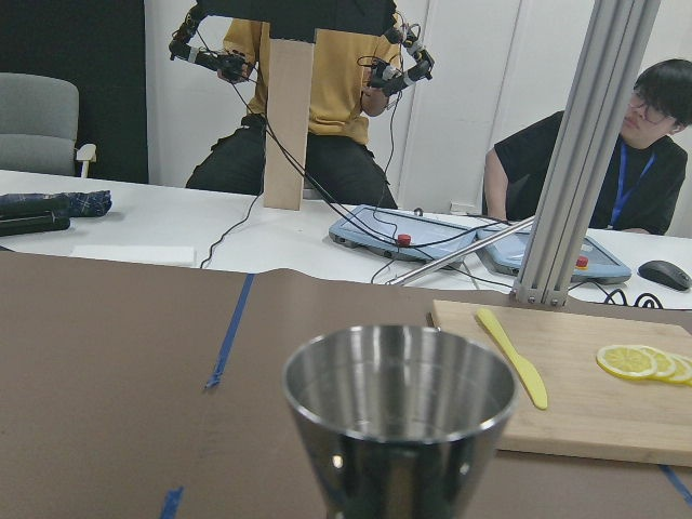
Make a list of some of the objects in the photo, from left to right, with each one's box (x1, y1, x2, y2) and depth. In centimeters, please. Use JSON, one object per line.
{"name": "gray office chair", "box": [0, 72, 96, 177], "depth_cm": 210.6}
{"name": "blue device with button", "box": [329, 204, 476, 261], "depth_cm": 109.8}
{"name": "wooden cutting board", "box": [432, 301, 692, 466], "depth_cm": 46.3}
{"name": "yellow plastic knife", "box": [477, 307, 548, 410], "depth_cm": 49.2}
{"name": "blue device with button", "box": [477, 229, 631, 284], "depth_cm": 106.2}
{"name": "lemon slice", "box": [596, 345, 657, 380], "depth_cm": 53.8}
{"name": "black computer mouse", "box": [638, 260, 692, 291], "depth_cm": 109.5}
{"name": "lemon slice", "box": [639, 346, 677, 380], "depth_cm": 53.1}

